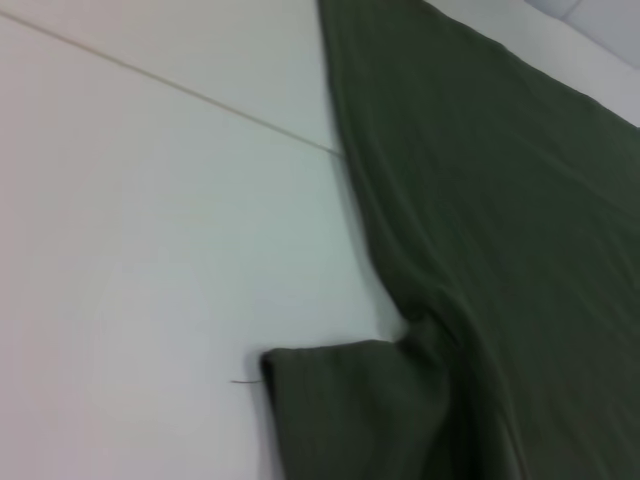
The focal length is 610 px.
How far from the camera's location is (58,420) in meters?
0.173

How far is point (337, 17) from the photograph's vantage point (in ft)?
1.483

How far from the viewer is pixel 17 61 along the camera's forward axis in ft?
0.839

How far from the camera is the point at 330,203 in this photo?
30.9 cm

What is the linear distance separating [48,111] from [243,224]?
0.294 ft

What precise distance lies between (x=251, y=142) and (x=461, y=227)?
13.3 cm

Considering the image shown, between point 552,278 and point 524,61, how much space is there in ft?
1.190

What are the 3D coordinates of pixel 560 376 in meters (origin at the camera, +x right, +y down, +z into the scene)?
(0.125, 0.067, 0.310)

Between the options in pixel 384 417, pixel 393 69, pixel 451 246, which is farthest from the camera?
pixel 393 69

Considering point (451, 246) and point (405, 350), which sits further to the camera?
point (451, 246)

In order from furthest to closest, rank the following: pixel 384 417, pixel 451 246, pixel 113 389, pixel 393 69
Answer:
1. pixel 393 69
2. pixel 451 246
3. pixel 384 417
4. pixel 113 389

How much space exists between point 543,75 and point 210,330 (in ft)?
1.829

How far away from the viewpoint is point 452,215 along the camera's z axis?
1.172ft

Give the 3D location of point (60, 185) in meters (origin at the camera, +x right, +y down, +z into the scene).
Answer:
(-0.093, -0.022, 0.226)

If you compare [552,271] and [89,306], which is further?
[552,271]

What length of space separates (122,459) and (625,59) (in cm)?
101.2

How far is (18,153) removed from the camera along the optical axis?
8.87 inches

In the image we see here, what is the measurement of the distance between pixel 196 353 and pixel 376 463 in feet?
0.246

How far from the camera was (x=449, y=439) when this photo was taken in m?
0.246

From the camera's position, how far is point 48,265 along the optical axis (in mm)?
202

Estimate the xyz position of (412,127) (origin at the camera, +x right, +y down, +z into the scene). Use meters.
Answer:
(0.066, -0.077, 0.402)

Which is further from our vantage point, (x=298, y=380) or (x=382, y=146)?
(x=382, y=146)

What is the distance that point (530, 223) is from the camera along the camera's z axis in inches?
15.98
